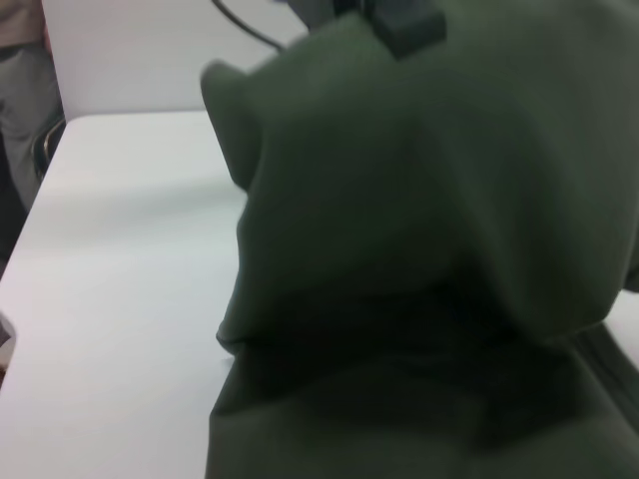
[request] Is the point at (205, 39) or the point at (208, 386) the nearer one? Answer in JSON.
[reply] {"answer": "point at (208, 386)"}
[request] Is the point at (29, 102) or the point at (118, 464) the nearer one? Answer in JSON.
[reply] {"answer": "point at (118, 464)"}
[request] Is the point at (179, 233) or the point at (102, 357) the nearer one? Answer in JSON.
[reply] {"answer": "point at (102, 357)"}
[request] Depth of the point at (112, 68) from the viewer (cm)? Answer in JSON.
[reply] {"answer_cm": 75.3}
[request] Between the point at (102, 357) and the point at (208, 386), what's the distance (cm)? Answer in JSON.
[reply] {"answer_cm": 7.3}
